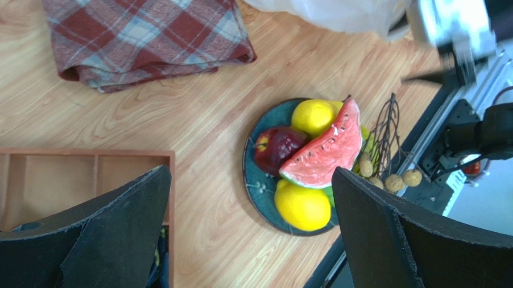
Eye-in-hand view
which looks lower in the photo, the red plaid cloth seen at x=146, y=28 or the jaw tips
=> The jaw tips.
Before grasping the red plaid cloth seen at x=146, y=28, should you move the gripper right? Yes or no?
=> No.
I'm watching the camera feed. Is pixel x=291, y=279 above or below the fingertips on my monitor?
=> Below.
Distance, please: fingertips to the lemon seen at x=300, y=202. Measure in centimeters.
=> Around 26 cm.
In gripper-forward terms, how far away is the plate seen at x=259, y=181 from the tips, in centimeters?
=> Around 14 cm.
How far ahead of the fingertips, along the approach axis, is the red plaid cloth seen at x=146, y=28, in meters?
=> Around 0.27 m.
